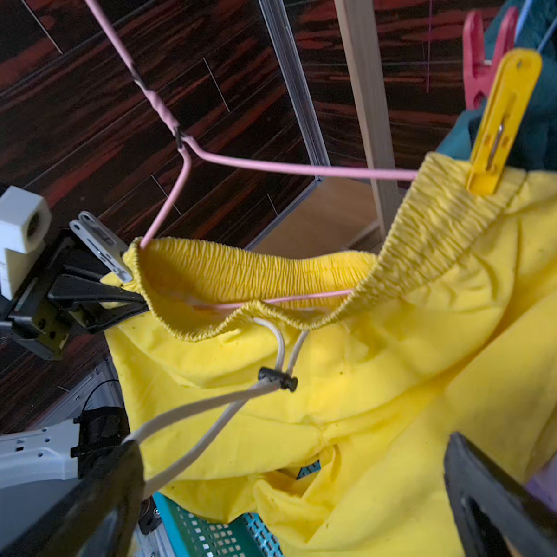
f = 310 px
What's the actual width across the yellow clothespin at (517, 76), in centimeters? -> It measures about 1.6 cm.
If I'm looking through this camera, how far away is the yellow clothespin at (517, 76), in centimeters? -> 13.4 cm or so.
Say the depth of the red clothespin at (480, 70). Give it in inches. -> Depth: 6.5 in.
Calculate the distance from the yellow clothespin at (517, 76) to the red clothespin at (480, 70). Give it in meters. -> That's roughly 0.039 m.
